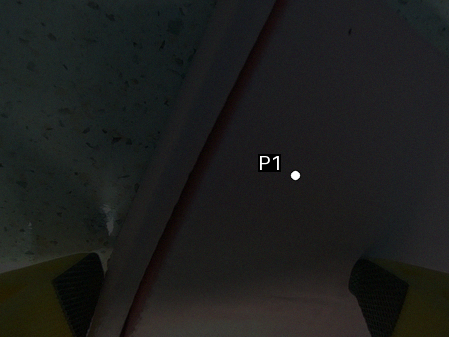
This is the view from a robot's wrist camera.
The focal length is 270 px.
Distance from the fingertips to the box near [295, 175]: 4 centimetres.
